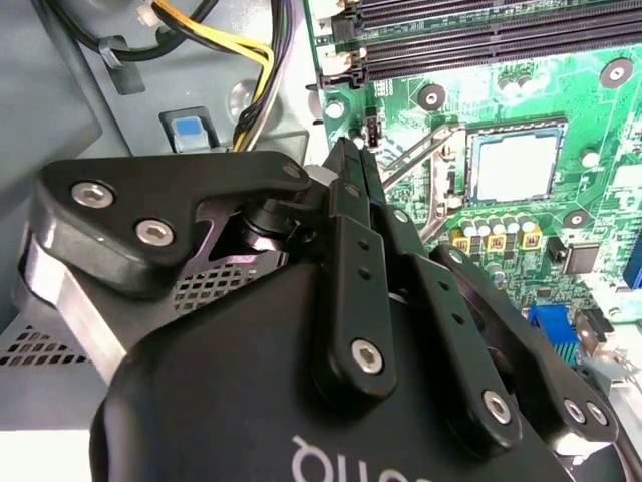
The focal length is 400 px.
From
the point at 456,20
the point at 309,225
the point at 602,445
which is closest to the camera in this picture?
the point at 602,445

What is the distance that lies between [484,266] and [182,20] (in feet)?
0.652

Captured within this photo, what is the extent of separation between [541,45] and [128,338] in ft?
0.576

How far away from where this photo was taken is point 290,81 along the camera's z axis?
0.185m

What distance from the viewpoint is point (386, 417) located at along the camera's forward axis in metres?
0.067

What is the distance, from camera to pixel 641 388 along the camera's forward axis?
226mm

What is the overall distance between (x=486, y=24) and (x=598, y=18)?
41 millimetres

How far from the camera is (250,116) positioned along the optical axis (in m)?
0.169

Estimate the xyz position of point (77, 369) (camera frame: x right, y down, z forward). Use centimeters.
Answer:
(-6.4, 3.4, 10.4)

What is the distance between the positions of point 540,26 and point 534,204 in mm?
88

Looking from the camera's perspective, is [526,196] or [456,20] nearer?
[456,20]

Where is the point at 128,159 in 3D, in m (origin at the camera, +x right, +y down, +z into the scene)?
(-0.041, -0.017, 0.086)

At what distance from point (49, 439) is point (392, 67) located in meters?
0.167

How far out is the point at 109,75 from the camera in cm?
19.0

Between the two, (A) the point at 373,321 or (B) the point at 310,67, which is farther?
(B) the point at 310,67

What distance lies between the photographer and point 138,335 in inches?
2.65

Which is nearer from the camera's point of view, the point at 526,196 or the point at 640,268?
the point at 526,196

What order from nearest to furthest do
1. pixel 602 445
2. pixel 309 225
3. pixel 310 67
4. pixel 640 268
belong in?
pixel 602 445
pixel 309 225
pixel 310 67
pixel 640 268

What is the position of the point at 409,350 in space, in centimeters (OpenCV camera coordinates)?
(1.9, 2.4, 8.4)

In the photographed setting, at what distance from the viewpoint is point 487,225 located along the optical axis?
0.209 metres

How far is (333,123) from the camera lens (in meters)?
0.187

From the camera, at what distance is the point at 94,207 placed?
0.070 meters
